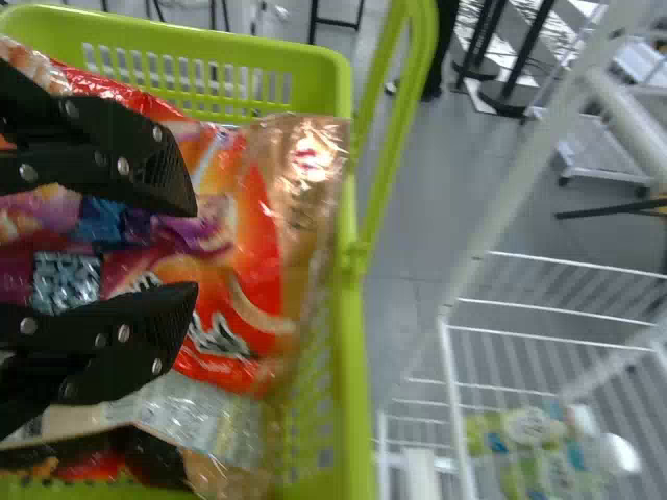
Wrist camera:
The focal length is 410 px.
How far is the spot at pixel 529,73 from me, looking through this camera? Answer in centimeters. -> The camera is 240.6 cm from the spot at pixel 529,73.
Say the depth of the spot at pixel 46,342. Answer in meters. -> Around 0.107 m.
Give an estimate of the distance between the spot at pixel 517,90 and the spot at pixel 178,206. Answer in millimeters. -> Roughly 2468 mm.
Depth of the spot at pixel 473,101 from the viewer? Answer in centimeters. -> Maybe 210.3 cm.
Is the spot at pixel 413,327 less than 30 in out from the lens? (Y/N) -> N
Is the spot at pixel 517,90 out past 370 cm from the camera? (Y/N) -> N
